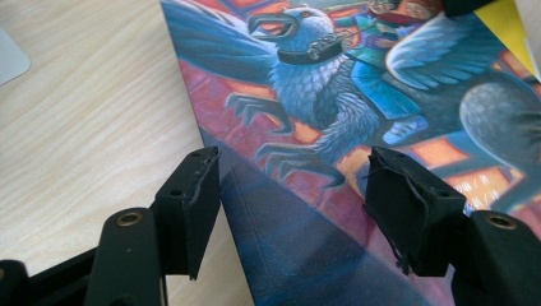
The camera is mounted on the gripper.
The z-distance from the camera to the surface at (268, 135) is 4.0 in.
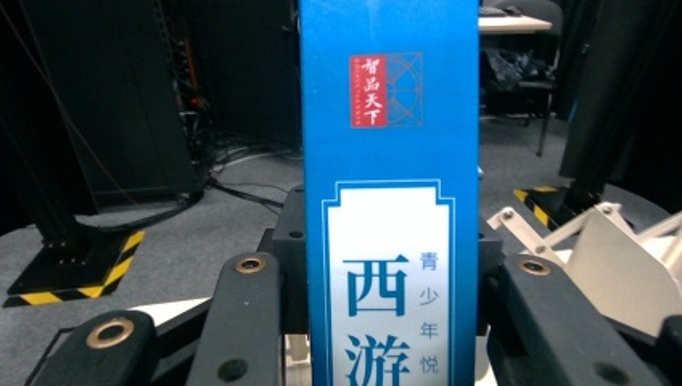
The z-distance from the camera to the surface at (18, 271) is 48.4 in.
